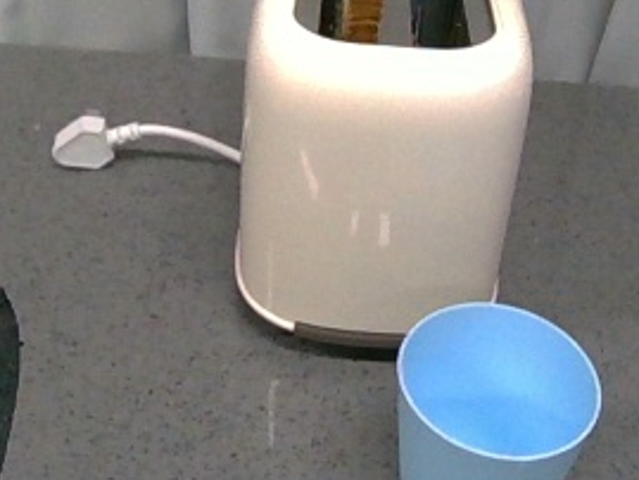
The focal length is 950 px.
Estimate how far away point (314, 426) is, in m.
0.437
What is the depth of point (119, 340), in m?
0.474
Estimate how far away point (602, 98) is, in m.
0.706
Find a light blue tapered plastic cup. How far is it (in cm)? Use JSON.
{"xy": [497, 386], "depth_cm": 40.9}
